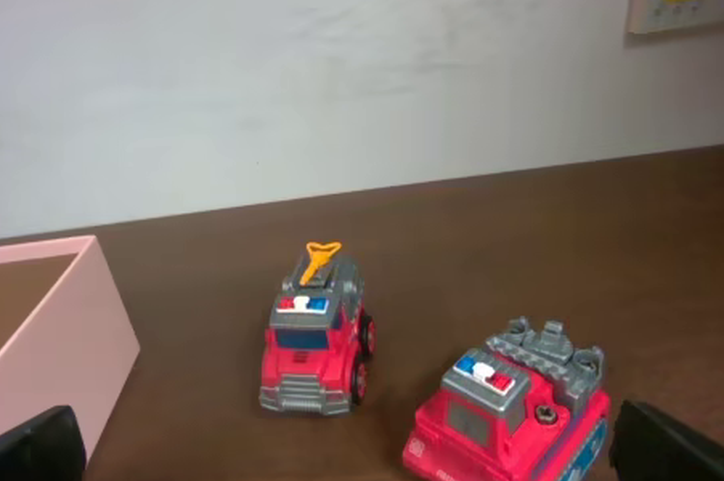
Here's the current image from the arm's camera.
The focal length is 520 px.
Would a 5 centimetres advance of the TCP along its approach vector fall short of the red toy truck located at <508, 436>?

Yes.

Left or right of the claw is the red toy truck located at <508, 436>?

Right.

